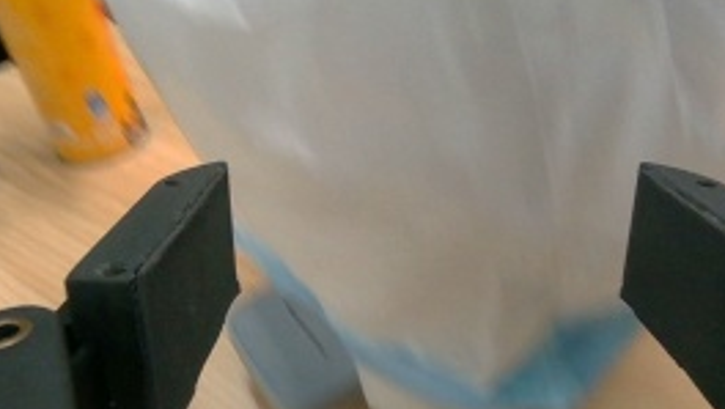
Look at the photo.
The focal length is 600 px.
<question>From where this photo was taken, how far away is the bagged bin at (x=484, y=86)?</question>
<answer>About 11.6 cm.</answer>
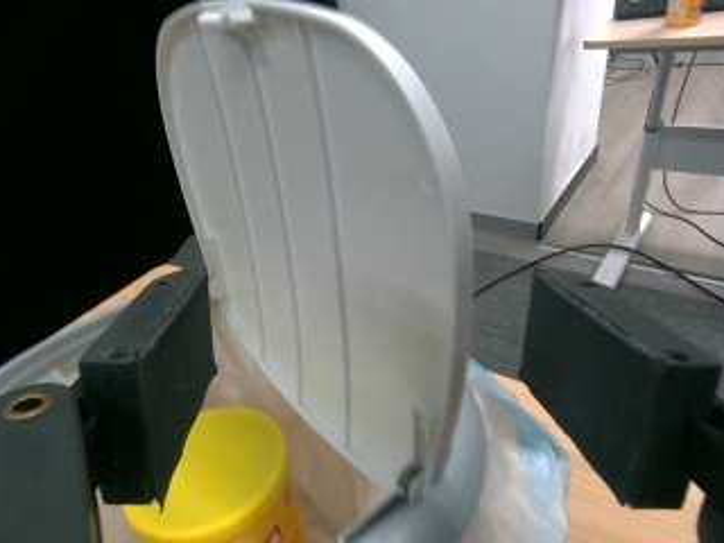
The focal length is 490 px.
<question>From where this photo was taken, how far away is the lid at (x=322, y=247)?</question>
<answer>About 15.2 cm.</answer>
